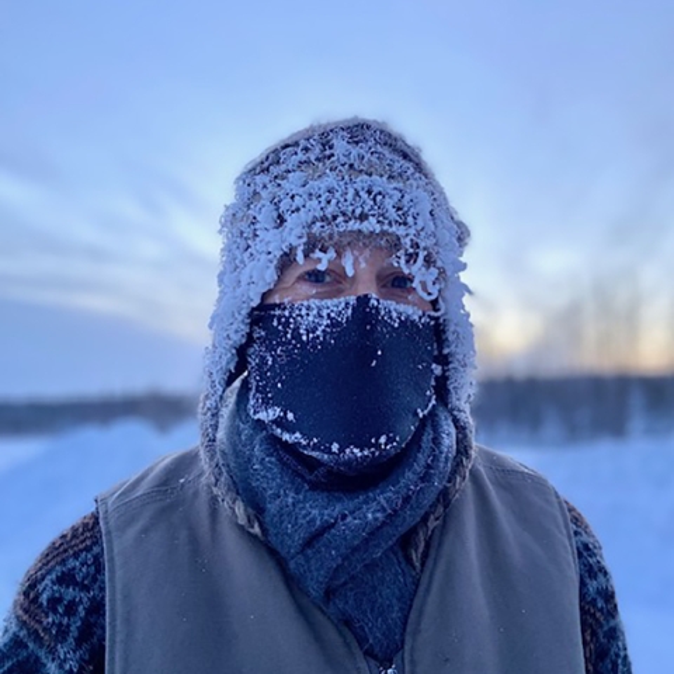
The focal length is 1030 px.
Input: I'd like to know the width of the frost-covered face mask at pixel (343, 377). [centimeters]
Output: About 16.1 centimeters, judging by the image.
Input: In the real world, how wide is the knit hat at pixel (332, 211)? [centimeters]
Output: Roughly 22.2 centimeters.
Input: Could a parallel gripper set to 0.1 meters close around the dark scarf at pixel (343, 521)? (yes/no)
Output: No
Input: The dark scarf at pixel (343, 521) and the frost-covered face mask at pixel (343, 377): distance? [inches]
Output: Somewhere around 5.1 inches.
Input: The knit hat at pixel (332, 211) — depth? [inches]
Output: Somewhere near 36.0 inches.
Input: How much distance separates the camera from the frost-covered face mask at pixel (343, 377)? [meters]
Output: Depth: 0.895 meters.
